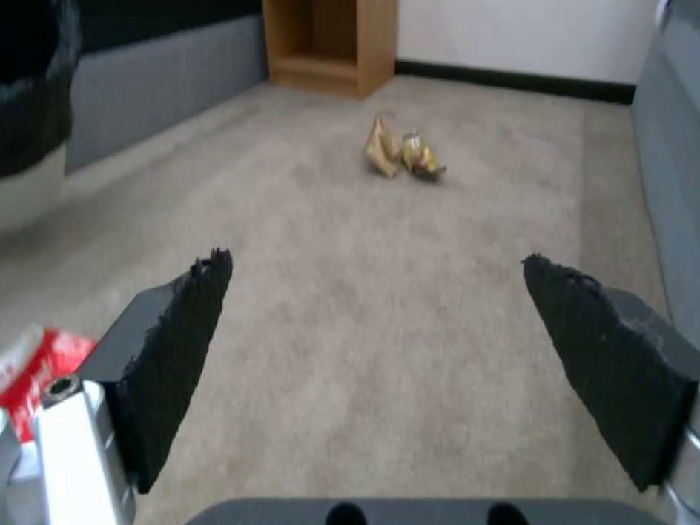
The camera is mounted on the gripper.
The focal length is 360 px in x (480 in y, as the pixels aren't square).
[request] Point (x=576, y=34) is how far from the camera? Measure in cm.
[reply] I'd say 118.0 cm.
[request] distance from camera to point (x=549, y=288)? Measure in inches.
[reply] Point (x=549, y=288) sits about 4.5 in away.
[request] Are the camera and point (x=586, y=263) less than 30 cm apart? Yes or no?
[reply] no
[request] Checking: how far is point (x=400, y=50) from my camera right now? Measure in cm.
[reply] Depth: 147.7 cm.
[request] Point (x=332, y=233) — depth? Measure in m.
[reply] Close to 0.697 m.
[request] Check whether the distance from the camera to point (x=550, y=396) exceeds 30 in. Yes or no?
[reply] no
